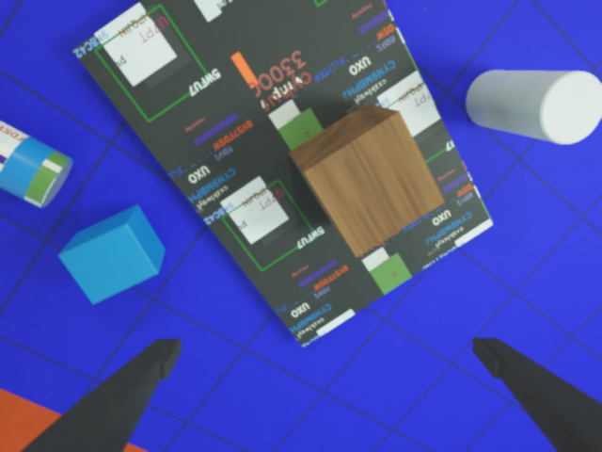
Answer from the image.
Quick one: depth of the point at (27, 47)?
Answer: 20.2 centimeters
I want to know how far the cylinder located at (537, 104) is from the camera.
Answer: 18.8 centimeters
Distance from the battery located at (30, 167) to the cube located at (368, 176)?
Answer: 14.1 centimeters
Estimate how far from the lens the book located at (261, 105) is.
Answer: 21.7 centimeters
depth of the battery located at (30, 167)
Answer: 19.5 centimeters
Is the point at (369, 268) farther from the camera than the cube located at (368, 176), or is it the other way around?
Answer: The point at (369, 268)
